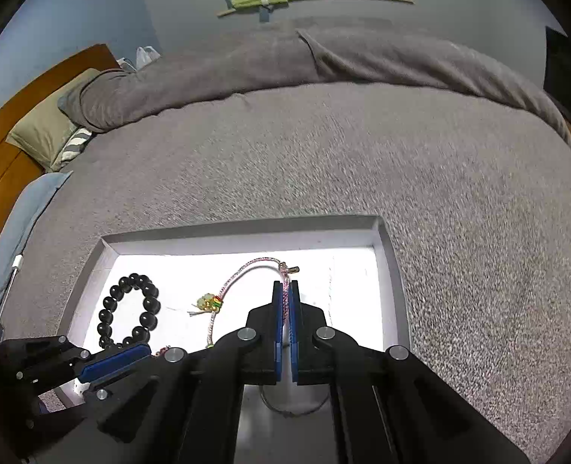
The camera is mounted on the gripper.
- Estimate how far from the lens the spot at pixel (198, 346) is. Use centimetres. No need to be exact.
= 15
- In this picture, how far from the camera is the spot at pixel (383, 187) (centimetres)? No need to be exact.
= 20
- Estimate depth: the spot at pixel (317, 61). Use centimetres. No need to be exact.
= 39
- Quick one: depth of the spot at pixel (202, 247) (centimetres)? No need to be exact.
= 19
- quick q: the spot at pixel (356, 222) farther from cam than the spot at pixel (372, 155)?
= No
- For this image, determine the depth of the spot at pixel (277, 78). Use centimetres. No need to be exact.
= 43
